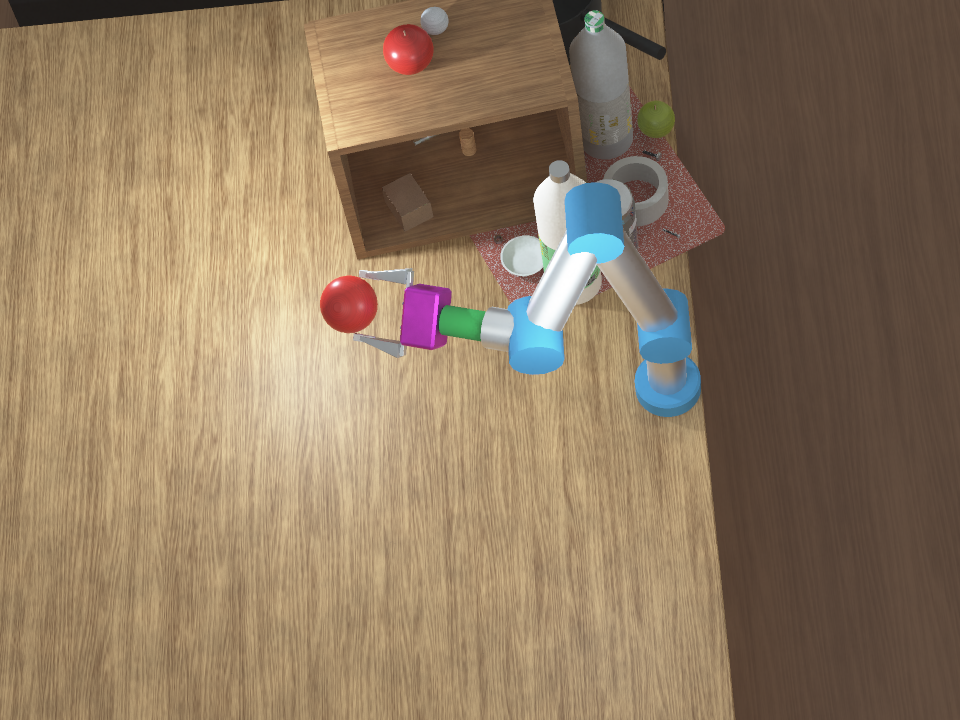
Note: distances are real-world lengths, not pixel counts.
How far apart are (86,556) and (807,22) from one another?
198.0cm

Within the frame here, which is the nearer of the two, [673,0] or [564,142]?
[564,142]

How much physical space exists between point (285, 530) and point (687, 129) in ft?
4.87

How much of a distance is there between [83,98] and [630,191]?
99.5cm

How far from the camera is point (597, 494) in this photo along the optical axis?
354.9 centimetres

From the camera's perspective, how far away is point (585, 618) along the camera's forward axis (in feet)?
11.32

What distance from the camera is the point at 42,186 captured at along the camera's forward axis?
394.1 centimetres

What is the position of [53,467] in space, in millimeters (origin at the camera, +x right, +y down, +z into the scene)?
(-659, 166, 3669)

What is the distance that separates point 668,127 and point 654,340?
0.54 metres

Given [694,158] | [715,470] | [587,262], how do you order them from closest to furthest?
[587,262] → [715,470] → [694,158]

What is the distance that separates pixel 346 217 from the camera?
3.69m

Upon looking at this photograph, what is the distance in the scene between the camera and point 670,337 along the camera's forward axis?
3.41m

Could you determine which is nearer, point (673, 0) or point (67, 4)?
point (67, 4)

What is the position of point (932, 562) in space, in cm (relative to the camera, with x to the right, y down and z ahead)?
(79.2, 35.4, 415.6)

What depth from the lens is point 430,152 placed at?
3870 mm

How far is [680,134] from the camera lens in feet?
15.31

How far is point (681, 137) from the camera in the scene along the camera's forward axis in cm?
466.3
